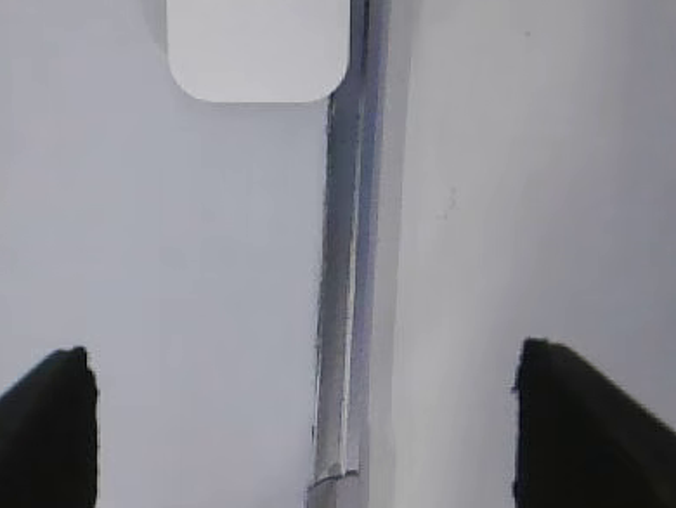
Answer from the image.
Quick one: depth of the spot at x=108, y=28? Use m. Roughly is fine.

0.32

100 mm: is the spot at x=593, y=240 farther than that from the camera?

Yes

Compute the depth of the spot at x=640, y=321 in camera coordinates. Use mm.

344

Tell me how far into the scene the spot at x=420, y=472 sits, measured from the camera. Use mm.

344

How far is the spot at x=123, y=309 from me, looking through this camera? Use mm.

325

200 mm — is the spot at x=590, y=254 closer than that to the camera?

No

